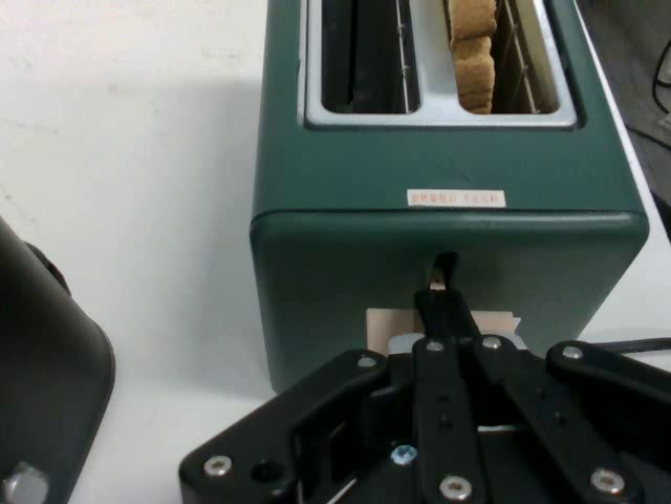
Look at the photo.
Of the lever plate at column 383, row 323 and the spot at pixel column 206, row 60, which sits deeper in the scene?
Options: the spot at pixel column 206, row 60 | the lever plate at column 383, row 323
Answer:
the spot at pixel column 206, row 60
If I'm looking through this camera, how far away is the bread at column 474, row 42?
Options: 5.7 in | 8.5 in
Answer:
8.5 in
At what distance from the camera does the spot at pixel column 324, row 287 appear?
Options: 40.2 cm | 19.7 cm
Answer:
19.7 cm
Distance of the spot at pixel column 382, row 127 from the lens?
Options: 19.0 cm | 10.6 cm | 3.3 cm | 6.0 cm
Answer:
19.0 cm
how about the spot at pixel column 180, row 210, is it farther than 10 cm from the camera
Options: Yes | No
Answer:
Yes
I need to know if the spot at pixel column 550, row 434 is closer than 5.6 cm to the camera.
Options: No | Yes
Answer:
No
